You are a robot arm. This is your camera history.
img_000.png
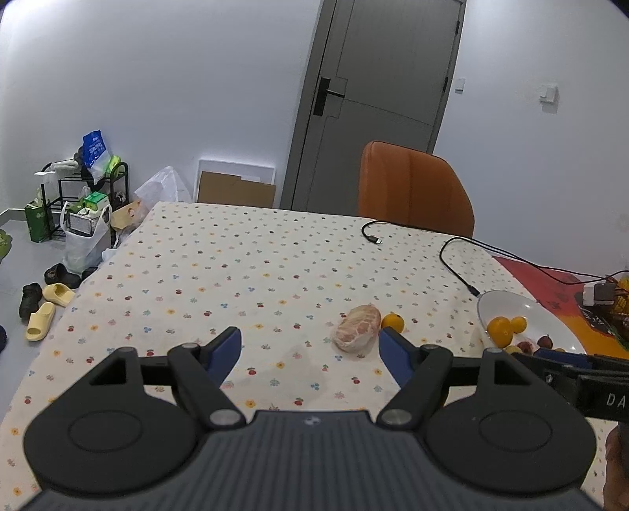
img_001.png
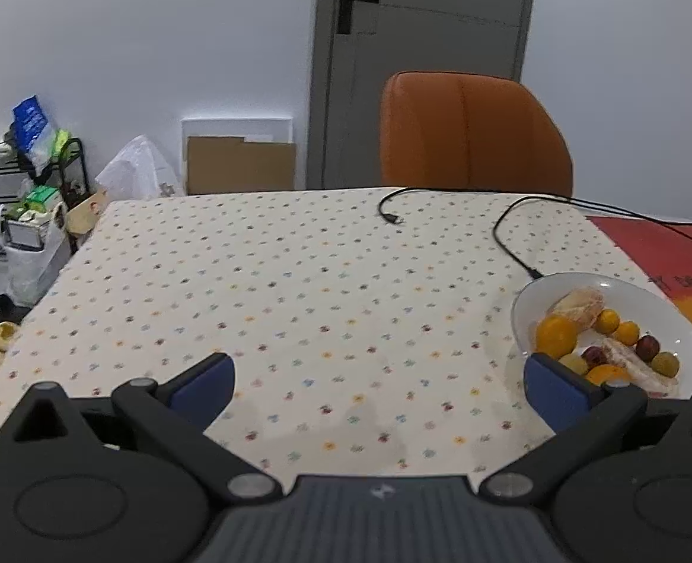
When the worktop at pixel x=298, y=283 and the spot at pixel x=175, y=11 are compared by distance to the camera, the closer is the worktop at pixel x=298, y=283.
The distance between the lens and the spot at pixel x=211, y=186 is 1.72 m.
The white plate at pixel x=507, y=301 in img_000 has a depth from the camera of 0.35 m.
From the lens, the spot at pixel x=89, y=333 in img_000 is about 0.20 m away.
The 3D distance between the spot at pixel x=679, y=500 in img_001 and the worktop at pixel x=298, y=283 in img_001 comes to 0.39 m.
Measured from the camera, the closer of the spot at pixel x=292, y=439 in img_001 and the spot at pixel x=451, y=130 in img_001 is the spot at pixel x=292, y=439 in img_001.
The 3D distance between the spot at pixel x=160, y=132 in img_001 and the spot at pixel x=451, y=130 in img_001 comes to 1.34 m.
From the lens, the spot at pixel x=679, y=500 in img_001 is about 0.05 m away.
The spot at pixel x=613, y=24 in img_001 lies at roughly 1.02 m from the camera.
